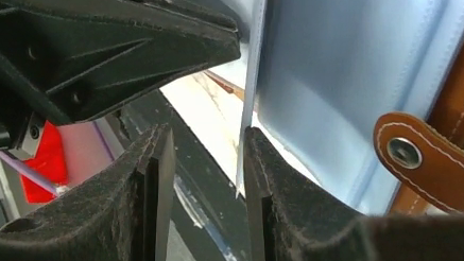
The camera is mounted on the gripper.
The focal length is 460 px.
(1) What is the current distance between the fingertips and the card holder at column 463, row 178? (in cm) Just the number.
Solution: 7.4
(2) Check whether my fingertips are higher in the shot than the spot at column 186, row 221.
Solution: yes
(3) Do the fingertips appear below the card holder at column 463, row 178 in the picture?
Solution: no
